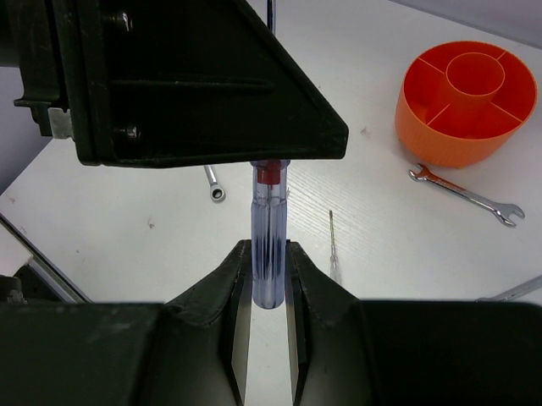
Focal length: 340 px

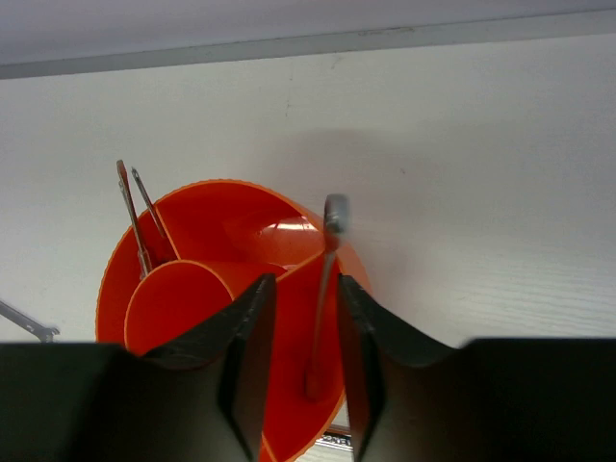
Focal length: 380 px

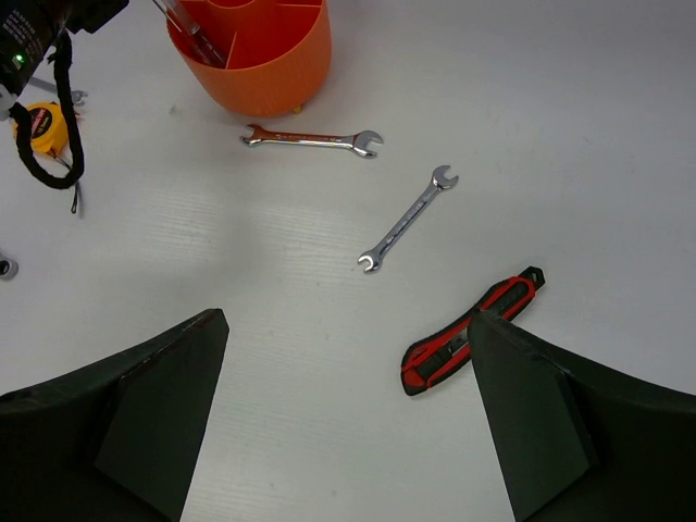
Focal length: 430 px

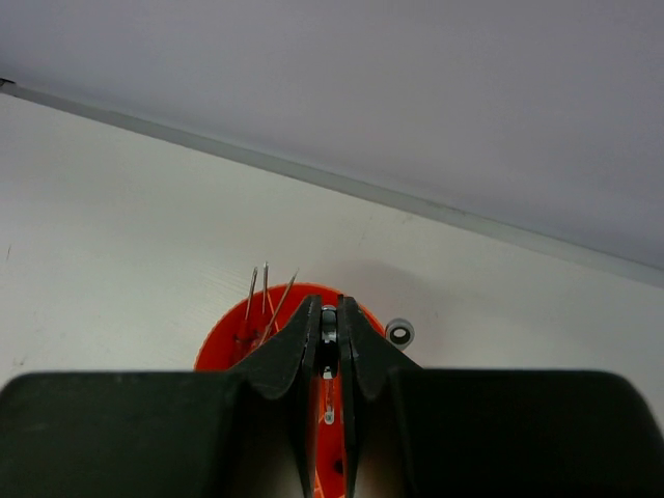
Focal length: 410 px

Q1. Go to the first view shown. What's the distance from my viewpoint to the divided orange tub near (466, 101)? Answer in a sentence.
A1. The camera is 38 centimetres from the divided orange tub near (466, 101).

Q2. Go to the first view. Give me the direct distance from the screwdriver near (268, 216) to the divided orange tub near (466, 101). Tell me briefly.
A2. Roughly 36 centimetres in a straight line.

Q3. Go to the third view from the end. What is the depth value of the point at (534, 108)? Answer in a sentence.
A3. I'd say 24 centimetres.

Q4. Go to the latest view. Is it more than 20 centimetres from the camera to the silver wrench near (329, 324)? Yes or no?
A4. no

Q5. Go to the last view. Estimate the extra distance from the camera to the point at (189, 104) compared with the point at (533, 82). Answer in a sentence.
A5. The gap is 19 centimetres.

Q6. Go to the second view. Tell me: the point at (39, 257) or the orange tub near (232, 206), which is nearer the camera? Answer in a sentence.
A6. The orange tub near (232, 206) is closer to the camera.

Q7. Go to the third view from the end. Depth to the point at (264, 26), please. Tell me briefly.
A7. 30 centimetres.

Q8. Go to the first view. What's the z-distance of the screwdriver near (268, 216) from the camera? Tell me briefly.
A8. Depth: 13 centimetres.

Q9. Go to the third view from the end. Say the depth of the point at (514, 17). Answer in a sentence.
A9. The camera is 26 centimetres from the point at (514, 17).

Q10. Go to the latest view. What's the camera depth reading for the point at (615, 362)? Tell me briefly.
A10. 34 centimetres or so.

